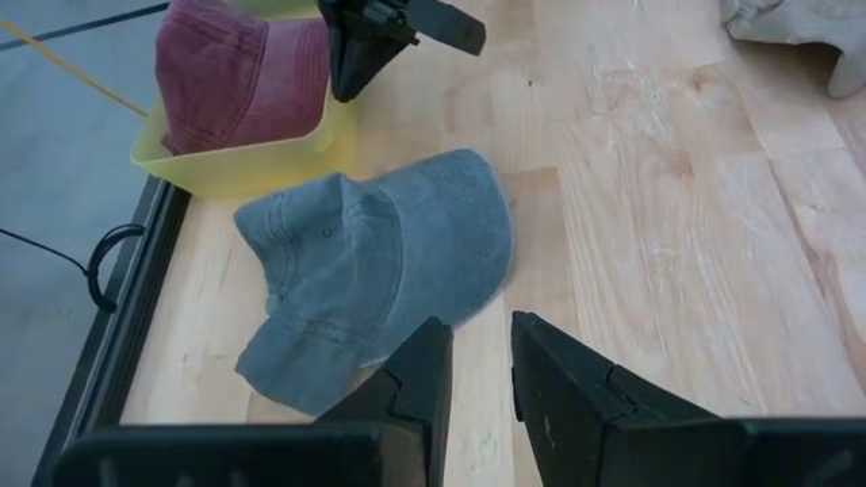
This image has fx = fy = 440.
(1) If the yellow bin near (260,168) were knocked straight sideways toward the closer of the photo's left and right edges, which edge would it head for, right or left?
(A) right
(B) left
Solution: (B)
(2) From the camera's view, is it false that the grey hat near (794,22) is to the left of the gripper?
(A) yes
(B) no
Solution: (A)
